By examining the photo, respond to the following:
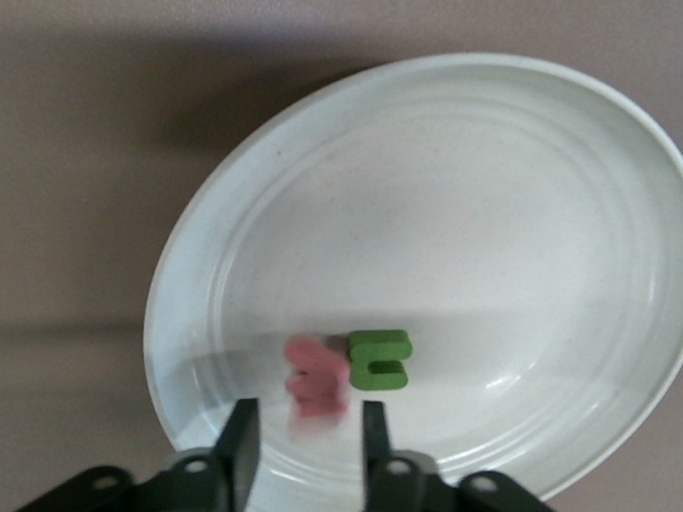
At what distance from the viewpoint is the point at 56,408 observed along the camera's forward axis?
0.628 ft

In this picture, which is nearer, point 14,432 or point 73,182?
point 73,182

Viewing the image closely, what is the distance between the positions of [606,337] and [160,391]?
17.3 cm

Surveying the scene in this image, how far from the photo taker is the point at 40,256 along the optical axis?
0.540 ft

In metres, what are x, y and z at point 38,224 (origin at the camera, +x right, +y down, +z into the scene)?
(-0.099, -0.010, 0.160)

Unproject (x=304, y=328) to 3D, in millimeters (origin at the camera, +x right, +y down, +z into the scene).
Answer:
(-14, 27, 186)

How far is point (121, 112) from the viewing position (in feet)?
0.49

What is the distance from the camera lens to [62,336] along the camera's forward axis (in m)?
0.18

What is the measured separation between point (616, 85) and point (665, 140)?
3.0cm

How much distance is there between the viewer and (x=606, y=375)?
205 millimetres

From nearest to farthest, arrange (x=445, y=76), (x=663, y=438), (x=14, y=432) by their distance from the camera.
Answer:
(x=445, y=76)
(x=14, y=432)
(x=663, y=438)

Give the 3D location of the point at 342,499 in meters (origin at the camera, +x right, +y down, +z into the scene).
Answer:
(0.001, 0.106, 0.213)

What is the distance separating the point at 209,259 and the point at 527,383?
14.4cm

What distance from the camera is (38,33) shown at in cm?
13.7

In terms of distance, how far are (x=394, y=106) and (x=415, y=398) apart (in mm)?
122

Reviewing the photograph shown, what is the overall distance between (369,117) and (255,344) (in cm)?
9.2

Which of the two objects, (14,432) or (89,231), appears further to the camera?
(14,432)

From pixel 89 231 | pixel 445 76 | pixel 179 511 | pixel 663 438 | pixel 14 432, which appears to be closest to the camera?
pixel 179 511

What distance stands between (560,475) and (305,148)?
0.18 m

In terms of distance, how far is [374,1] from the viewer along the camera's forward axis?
0.14 meters

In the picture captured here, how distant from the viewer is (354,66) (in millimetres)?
152

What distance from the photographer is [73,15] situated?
5.38 inches

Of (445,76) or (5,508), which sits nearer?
(445,76)
